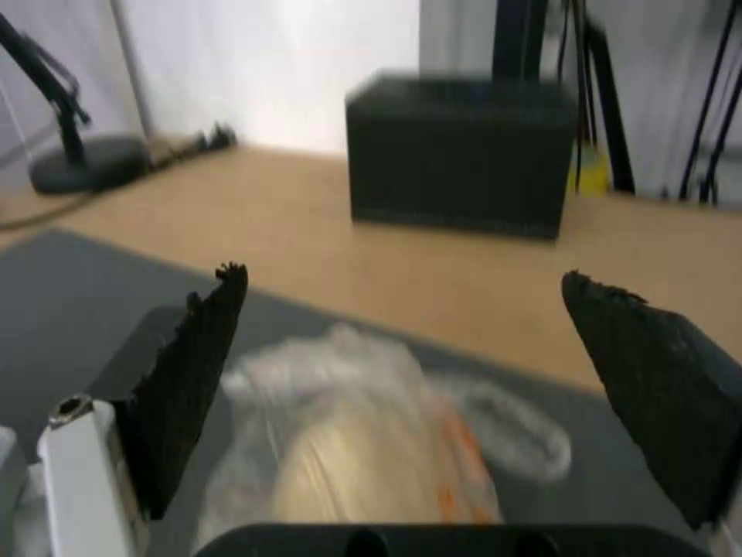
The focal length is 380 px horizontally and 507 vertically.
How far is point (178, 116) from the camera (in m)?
0.690
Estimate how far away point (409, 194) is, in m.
0.356
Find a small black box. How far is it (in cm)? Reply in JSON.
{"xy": [472, 153], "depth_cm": 32.5}
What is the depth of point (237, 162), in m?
0.516
